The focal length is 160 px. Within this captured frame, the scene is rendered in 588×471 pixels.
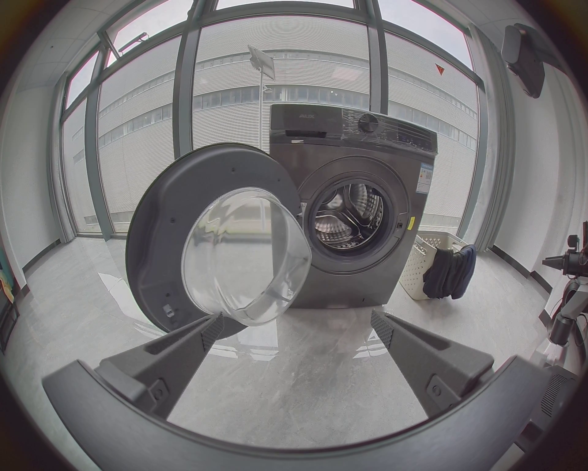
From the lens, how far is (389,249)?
0.587 m

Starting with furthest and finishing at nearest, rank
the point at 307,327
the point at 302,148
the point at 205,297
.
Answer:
the point at 307,327
the point at 302,148
the point at 205,297

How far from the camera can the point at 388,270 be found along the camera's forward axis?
0.628 m

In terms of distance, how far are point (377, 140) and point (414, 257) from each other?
0.689 m

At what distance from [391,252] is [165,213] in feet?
2.344

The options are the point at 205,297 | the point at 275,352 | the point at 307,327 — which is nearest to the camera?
the point at 205,297

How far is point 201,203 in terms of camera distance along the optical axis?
0.737 feet

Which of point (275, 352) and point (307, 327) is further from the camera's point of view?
point (307, 327)

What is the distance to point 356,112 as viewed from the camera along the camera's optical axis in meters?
0.382

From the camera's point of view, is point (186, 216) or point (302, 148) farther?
point (302, 148)

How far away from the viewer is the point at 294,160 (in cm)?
45.5

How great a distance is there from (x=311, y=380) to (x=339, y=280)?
0.407 metres

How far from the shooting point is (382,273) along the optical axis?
2.080 feet

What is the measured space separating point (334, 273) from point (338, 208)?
0.851 feet

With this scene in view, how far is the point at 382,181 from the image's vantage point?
18.64 inches

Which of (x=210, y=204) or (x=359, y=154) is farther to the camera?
(x=359, y=154)

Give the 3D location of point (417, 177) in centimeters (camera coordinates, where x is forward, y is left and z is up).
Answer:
(45.2, -43.7, 20.4)

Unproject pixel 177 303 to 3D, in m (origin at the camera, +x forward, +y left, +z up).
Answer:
(0.223, 0.199, -0.117)

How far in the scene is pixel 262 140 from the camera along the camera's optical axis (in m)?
1.069

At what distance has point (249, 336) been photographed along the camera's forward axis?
1.970 feet

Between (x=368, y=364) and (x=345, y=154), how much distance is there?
76.5 cm

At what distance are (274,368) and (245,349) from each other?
142 millimetres

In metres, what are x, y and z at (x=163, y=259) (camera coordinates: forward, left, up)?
(0.193, 0.191, -0.036)
